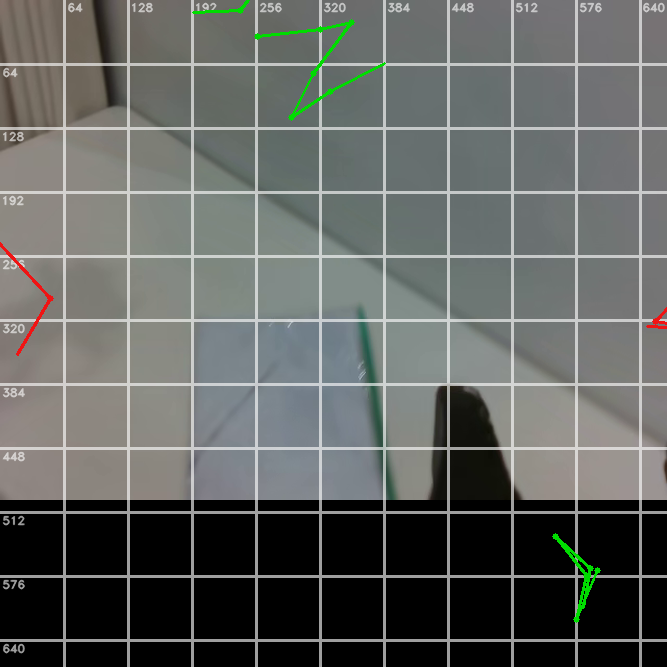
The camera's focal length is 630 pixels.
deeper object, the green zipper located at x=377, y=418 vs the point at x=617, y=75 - the green zipper located at x=377, y=418
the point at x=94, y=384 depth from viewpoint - 30.4 inches
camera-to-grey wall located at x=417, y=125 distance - 31.1 inches
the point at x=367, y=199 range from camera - 36.1 inches
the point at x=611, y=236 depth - 27.7 inches
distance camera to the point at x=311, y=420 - 30.6 inches
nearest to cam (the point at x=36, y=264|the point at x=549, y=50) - the point at x=549, y=50
